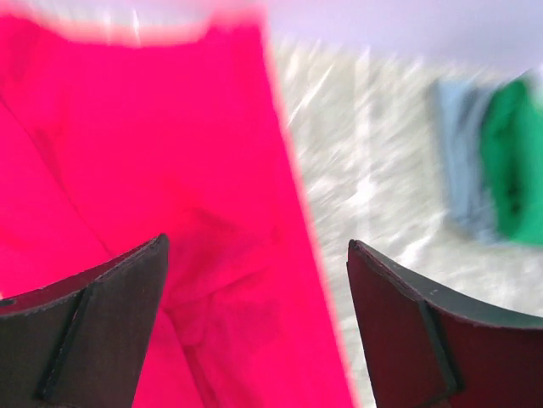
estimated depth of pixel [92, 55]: 23.0 centimeters
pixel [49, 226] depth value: 19.6 centimeters
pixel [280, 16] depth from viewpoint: 29.2 centimeters
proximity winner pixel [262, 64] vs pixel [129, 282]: pixel [129, 282]
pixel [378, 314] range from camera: 10.7 centimeters
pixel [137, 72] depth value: 24.2 centimeters
